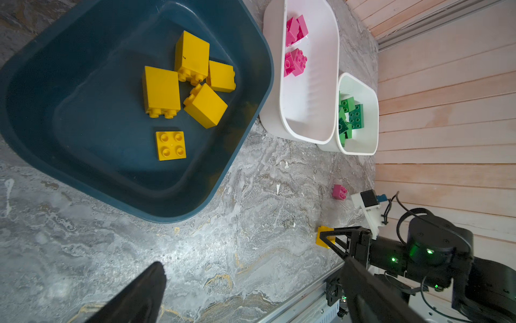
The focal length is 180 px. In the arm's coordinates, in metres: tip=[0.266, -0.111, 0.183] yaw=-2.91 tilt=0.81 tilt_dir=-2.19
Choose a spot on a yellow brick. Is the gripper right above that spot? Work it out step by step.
Yellow brick: at (205, 105)
Where the gripper would land: (166, 213)
Error right in the picture: about 0.034 m
Error up in the picture: about 0.125 m
Picture right, in the arm's axes = (cos(yaw), sin(yaw)) = (cos(-2.91), sin(-2.91)) = (-0.973, -0.230)
Picture up, in the arm's axes = (-sin(yaw), cos(yaw)) = (0.230, -0.973)
Move = error right * picture right + error up * picture up = 0.034 * (-0.973, -0.230) + 0.125 * (0.230, -0.973) = (-0.004, -0.129) m
Target = tip + move = (0.266, -0.111) + (-0.004, -0.129) = (0.262, -0.240) m
Length of the move = sqrt((-0.004)^2 + (-0.129)^2) = 0.129 m
Lined up (within 0.02 m)? 0.129 >= 0.02, so no
